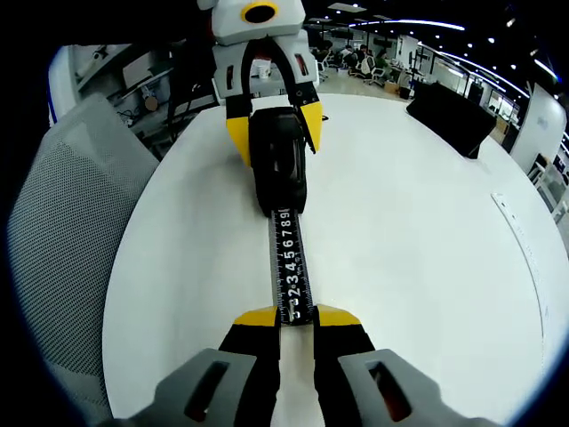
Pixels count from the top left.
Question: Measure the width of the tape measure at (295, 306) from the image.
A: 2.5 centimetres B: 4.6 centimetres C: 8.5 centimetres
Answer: A

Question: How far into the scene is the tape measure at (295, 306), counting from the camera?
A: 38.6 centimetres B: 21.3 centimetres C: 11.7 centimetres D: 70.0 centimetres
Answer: C

